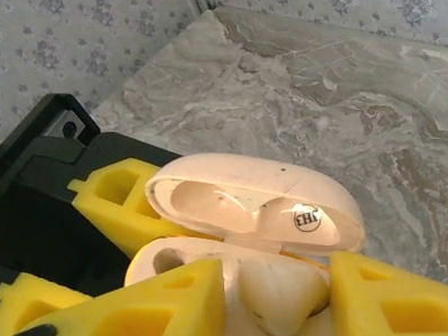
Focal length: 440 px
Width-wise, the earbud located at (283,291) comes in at 1.7 cm.
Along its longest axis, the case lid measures 5.1 cm.
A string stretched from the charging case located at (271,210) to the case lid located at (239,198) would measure 0.9 cm.
